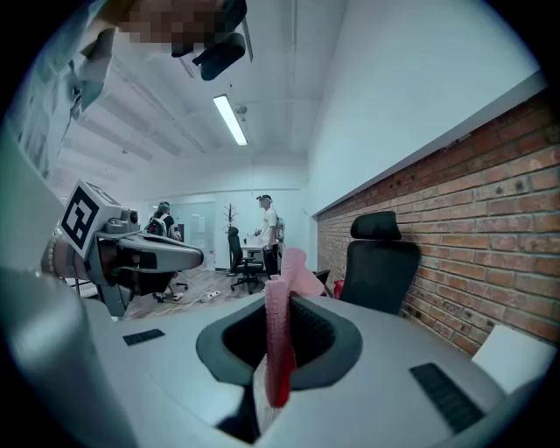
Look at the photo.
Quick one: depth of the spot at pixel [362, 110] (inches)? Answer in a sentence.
Seen from the camera, the spot at pixel [362, 110] lies at a depth of 30.7 inches.
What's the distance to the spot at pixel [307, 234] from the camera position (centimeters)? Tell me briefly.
The depth of the spot at pixel [307, 234] is 327.6 centimeters.
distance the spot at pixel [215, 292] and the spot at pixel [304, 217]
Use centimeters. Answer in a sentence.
A string stretched from the spot at pixel [215, 292] to the spot at pixel [304, 217] would measure 257.2 centimeters.
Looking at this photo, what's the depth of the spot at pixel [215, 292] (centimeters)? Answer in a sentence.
Relative to the camera, the spot at pixel [215, 292] sits at a depth of 204.6 centimeters.
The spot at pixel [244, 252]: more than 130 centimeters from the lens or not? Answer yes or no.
Yes
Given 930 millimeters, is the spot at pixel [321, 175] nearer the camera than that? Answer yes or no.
No
